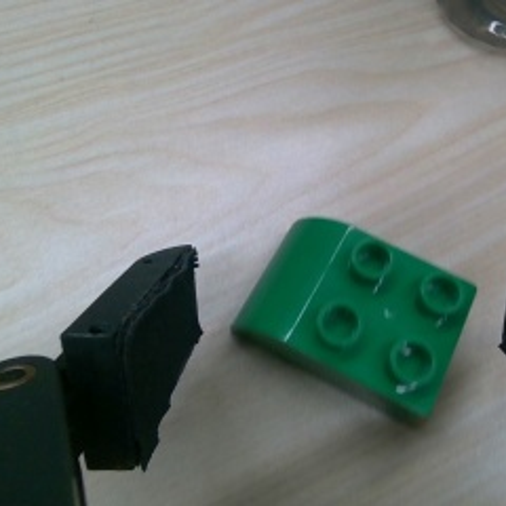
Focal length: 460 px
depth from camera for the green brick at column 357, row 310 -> 10.2 cm.
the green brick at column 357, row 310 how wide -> 3.3 cm.
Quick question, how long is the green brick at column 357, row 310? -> 4.7 cm.
